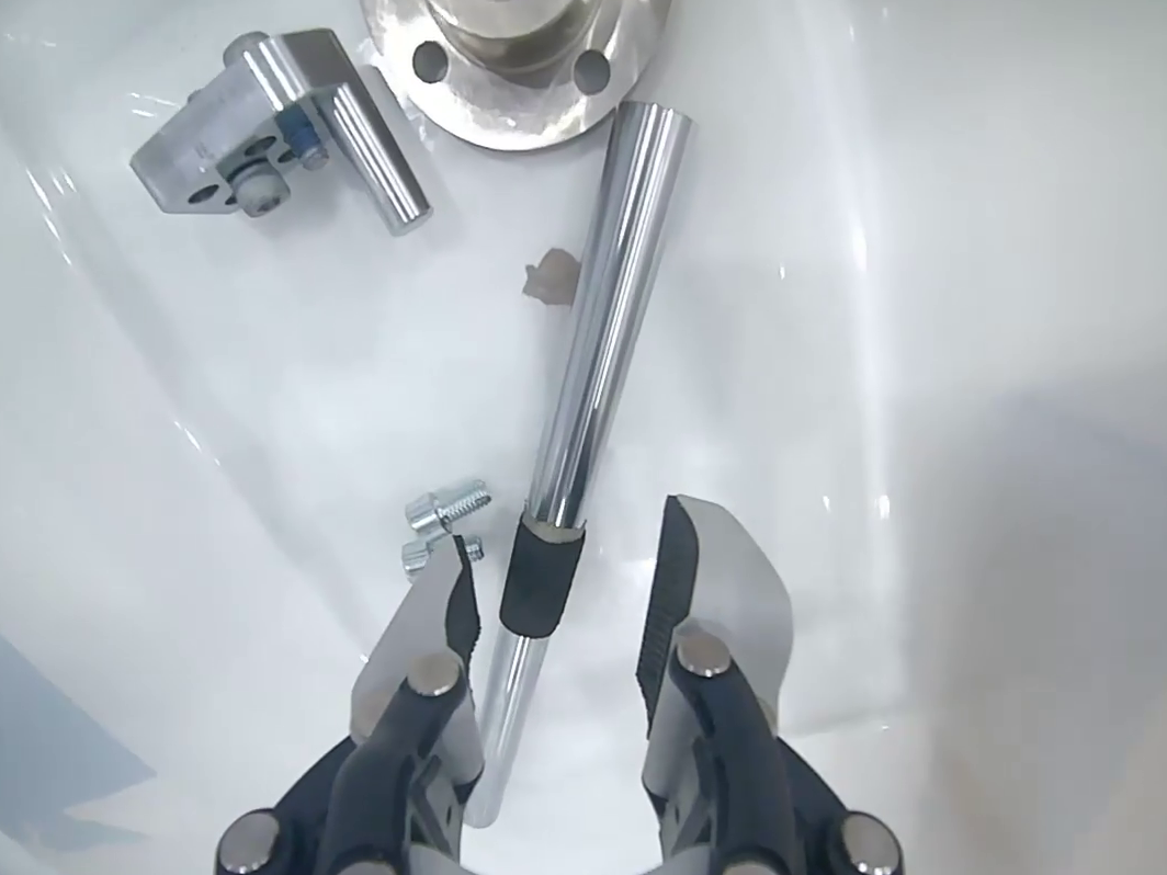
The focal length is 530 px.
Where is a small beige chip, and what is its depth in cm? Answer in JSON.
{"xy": [551, 271], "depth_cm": 12.1}
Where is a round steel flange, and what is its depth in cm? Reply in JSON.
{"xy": [520, 27], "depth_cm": 8.9}
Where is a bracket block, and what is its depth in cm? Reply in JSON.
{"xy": [272, 146], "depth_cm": 9.3}
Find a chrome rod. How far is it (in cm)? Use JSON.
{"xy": [608, 302], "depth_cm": 11.4}
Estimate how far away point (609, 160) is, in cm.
10.4
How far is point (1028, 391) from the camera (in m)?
0.129
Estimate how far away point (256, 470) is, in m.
0.148
